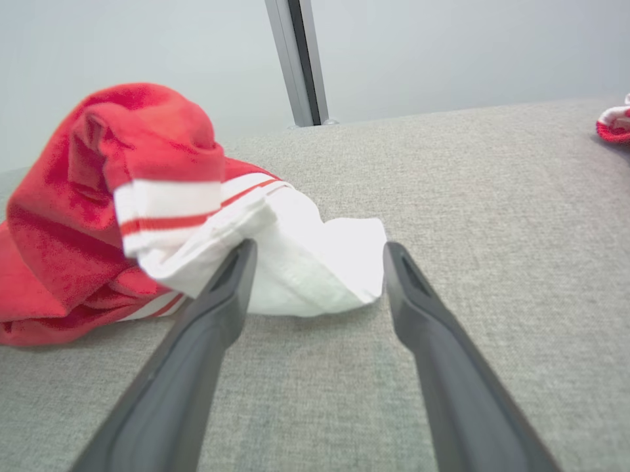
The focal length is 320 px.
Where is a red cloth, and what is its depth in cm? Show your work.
Position in the image: (25, 307)
Edge pixels: (19, 186), (158, 314)
Apparent size = sqrt((158 - 19)^2 + (314 - 186)^2) = 189 px
Actual size ≈ 8.3 cm
Depth = focal length * actual size / apparent size = 320 * 8.3 / 189 = 14.1 cm
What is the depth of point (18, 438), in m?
0.136
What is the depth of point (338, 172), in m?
0.252
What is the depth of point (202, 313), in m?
0.077
